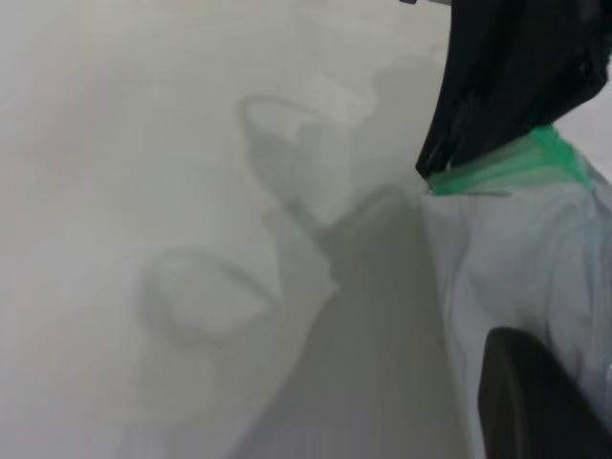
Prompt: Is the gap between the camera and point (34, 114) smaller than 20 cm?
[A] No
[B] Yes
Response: [A] No

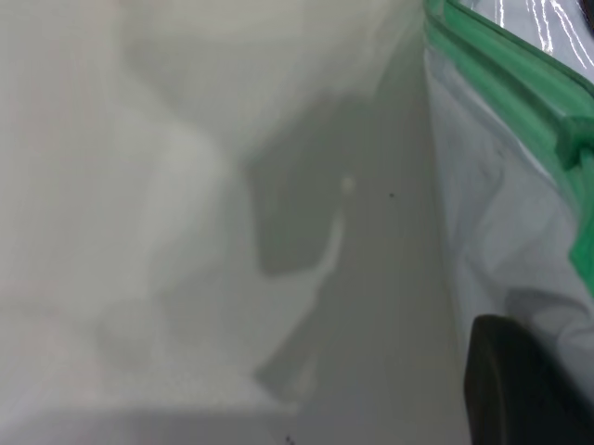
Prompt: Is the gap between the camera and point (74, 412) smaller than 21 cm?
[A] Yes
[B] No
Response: [A] Yes

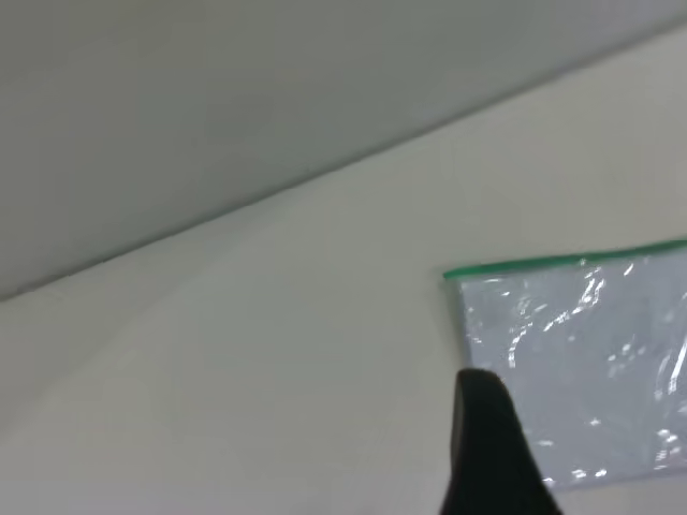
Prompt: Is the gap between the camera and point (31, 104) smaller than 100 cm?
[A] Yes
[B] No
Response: [A] Yes

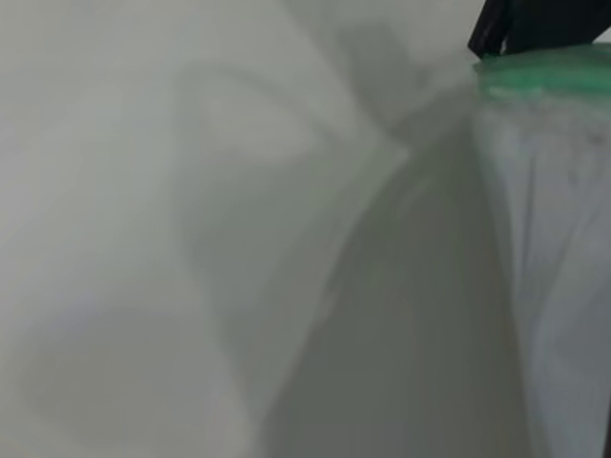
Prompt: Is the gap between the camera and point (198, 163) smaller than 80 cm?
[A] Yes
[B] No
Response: [A] Yes

